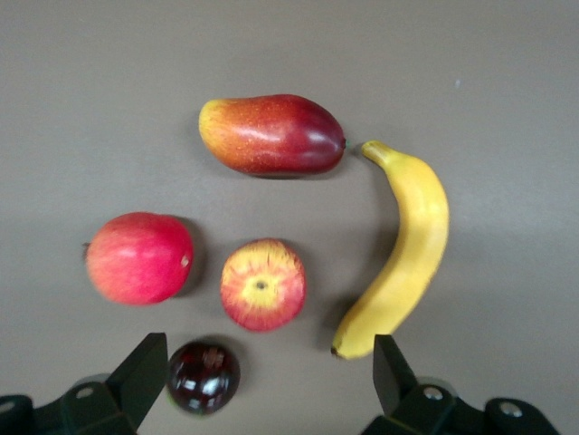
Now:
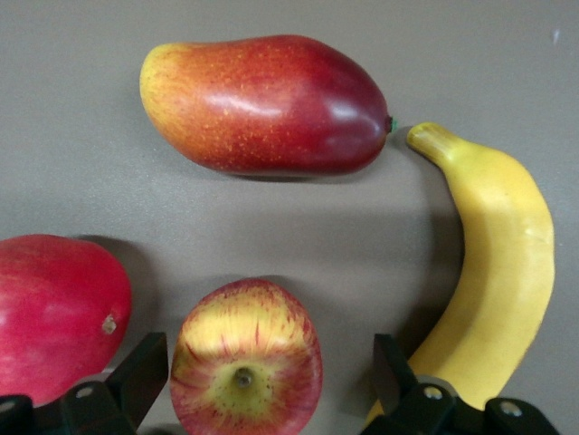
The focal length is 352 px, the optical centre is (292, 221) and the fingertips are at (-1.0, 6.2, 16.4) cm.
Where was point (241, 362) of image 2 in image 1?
[260, 275]
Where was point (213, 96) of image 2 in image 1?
[243, 131]
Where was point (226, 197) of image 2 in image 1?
[248, 189]
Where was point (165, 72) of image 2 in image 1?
[215, 118]
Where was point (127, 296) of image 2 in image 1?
[191, 248]
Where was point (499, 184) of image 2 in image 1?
[415, 177]
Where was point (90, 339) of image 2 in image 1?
[176, 268]
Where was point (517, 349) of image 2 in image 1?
[424, 276]
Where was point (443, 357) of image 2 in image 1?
[382, 283]
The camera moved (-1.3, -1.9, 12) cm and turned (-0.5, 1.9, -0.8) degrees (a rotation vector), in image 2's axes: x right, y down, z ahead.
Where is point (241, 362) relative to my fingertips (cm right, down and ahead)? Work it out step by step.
Same point in image 1: (260, 275)
Lens distortion: small
With the camera's turn undone = (260, 275) rotated by (0.5, -1.9, 0.8) degrees = (248, 272)
Disparity in y = 272 - 362 = -90 px
Pixels from centre = 272 - 221 = 51 px
Depth = (focal length * move down - pixels from centre * move ahead) / disparity = (352 * (-1.9) - 51 * 12) / (-90) = (-668.8 - 612) / (-90) = -1280.8 / (-90) = 14.2 cm
Right of the camera = (x - centre x) * depth / focal length = (241 - 292) * 14.2 / 352 = -2.1 cm
Down from the camera = (y - centre y) * depth / focal length = (362 - 221) * 14.2 / 352 = 5.7 cm
Offset = (right, down, depth) - fingertips = (-2.1, 5.7, 14.2) - (-1.0, 6.2, 16.4) = (-1.1, -0.5, -2.2) cm
If I closed now, would that point be between the fingertips? yes
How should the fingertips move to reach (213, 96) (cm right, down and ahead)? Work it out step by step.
Same point in image 1: (243, 131)
Lens distortion: small
With the camera's turn undone = (243, 131) rotated by (0.5, -1.9, 0.8) degrees = (232, 126)
Disparity in y = 126 - 96 = 30 px
Pixels from centre = 126 - 221 = -95 px
Depth = (focal length * move down - pixels from centre * move ahead) / disparity = (352 * (-1.9) - (-95) * 12) / 30 = (-668.8 - (-1140)) / 30 = 471.2 / 30 = 15.7 cm
Right of the camera = (x - centre x) * depth / focal length = (213 - 292) * 15.7 / 352 = -3.5 cm
Down from the camera = (y - centre y) * depth / focal length = (96 - 221) * 15.7 / 352 = -5.6 cm
Offset = (right, down, depth) - fingertips = (-3.5, -5.6, 15.7) - (-1.0, 6.2, 16.4) = (-2.5, -11.8, -0.7) cm
If I closed now, would that point be between the fingertips? no
